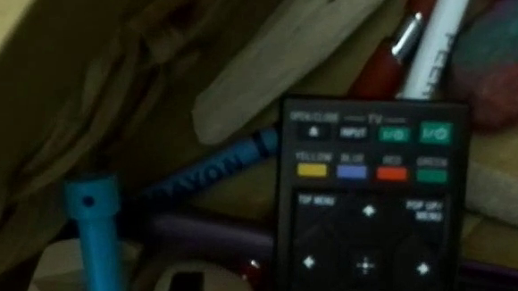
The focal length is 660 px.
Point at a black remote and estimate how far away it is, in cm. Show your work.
Position in the image: (373, 153)
Edges: (276, 265), (455, 271)
Size in pixels = sqrt((455 - 276)**2 + (271 - 265)**2) = 179 px
Real size ~ 4.5 cm
Distance = focal length * real size / size in pixels = 660 * 4.5 / 179 = 16.6 cm
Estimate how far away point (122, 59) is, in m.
0.141
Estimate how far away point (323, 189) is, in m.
0.164
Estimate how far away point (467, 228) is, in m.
0.199
